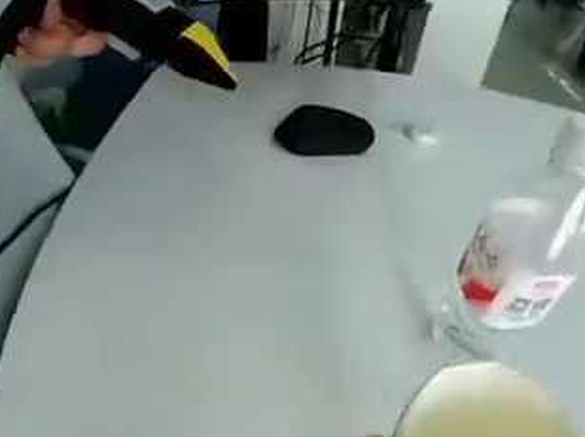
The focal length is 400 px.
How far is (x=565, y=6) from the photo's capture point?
138.86 inches

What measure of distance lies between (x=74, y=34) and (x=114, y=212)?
16.4cm

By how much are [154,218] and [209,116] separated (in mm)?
170

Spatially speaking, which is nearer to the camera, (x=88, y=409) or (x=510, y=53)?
(x=88, y=409)

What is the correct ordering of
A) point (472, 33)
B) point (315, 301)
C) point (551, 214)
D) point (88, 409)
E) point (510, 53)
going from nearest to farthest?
point (551, 214) → point (88, 409) → point (315, 301) → point (472, 33) → point (510, 53)

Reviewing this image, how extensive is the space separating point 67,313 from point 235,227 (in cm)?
15.1

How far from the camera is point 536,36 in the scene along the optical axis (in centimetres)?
370.8

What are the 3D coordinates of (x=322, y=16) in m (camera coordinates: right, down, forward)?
(0.091, -0.900, 1.612)

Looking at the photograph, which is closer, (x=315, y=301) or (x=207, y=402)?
(x=207, y=402)

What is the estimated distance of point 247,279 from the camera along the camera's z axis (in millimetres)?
284

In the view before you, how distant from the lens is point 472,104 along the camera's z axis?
51.9 cm

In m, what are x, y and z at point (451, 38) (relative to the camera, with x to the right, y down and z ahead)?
(0.720, -0.901, 1.698)

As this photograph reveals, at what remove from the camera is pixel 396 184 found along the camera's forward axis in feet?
1.205

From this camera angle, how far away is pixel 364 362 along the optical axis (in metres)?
0.237

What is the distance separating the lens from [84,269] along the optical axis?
11.28 inches

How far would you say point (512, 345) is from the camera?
0.243 m

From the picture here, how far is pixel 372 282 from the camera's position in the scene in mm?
283

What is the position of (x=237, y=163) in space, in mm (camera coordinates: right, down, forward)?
(-54, -53, 382)

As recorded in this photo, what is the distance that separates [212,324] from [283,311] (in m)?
0.049

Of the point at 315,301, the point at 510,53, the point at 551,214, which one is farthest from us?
the point at 510,53

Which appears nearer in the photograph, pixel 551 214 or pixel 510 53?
pixel 551 214

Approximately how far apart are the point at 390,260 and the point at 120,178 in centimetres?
26.5

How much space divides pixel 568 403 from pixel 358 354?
15.6 centimetres
